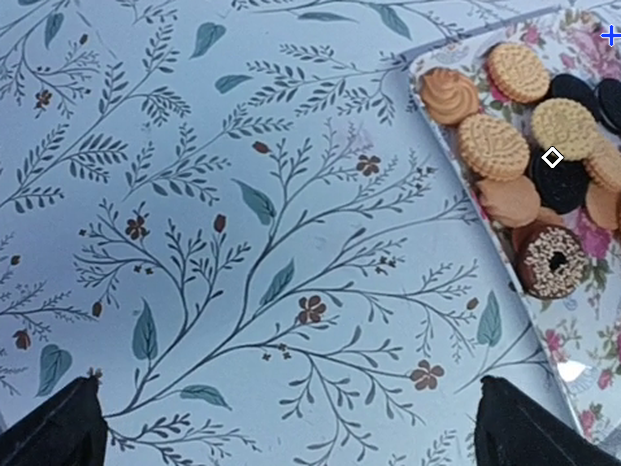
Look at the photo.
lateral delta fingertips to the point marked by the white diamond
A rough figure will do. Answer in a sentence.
Laterally, the point marked by the white diamond lies away from the gripper tips by 168 millimetres to the right.
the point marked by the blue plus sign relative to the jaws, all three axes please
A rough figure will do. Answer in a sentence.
The arm brings its fingertips to the point marked by the blue plus sign by translating the gripper 293 millimetres to the right, 74 millimetres up and 281 millimetres forward.
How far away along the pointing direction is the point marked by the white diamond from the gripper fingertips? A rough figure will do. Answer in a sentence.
The approach-axis offset between the TCP and the point marked by the white diamond is 171 millimetres.
